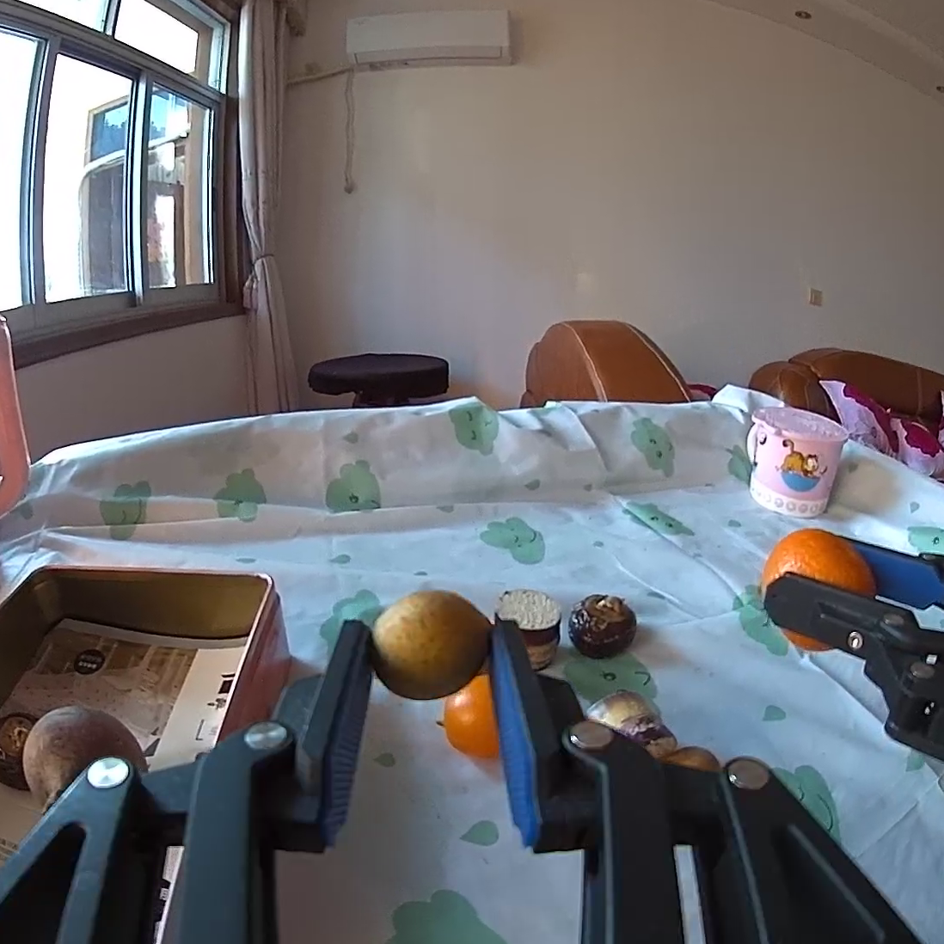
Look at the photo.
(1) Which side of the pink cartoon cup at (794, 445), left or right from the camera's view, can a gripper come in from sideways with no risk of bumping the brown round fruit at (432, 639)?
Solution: right
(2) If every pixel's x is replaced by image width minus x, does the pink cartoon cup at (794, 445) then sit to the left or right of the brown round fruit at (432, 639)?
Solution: left
